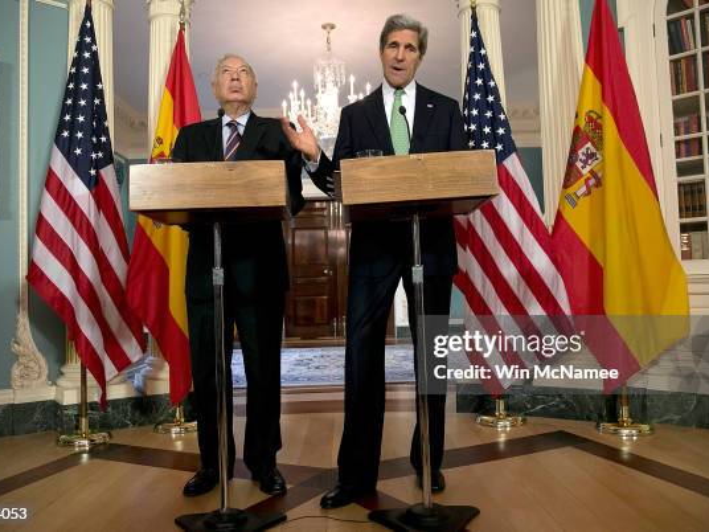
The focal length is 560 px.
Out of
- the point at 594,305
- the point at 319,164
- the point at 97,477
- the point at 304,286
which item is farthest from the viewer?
the point at 304,286

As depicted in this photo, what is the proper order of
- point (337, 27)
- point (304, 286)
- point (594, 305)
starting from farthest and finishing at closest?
point (304, 286) → point (337, 27) → point (594, 305)

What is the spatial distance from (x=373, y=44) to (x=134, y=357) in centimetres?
427

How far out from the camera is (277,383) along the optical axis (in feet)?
7.17

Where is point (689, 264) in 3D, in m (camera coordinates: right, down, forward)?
(1.93, -0.01, 3.26)

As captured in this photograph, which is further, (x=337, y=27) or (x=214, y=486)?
(x=337, y=27)

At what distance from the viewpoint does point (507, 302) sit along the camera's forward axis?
3.04 meters

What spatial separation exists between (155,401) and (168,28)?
7.54ft

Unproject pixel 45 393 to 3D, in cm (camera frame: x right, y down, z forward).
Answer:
(-181, 75, 325)

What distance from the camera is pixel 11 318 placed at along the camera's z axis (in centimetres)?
321

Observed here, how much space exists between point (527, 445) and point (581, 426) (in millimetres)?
535

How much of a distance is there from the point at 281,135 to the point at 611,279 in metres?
1.86

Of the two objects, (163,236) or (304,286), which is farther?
(304,286)

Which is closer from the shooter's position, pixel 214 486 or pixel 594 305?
pixel 214 486

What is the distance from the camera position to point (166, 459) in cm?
261

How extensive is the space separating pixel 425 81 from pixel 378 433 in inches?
231

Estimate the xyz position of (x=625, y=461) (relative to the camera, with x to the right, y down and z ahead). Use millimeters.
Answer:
(1178, 850, 2464)

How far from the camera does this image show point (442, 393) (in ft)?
6.58

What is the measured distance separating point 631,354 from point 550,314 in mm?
435

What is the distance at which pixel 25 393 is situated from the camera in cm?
320

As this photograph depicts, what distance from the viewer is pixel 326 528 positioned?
1.76 m

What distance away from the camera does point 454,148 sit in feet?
6.66

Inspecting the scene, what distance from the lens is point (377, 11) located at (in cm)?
518
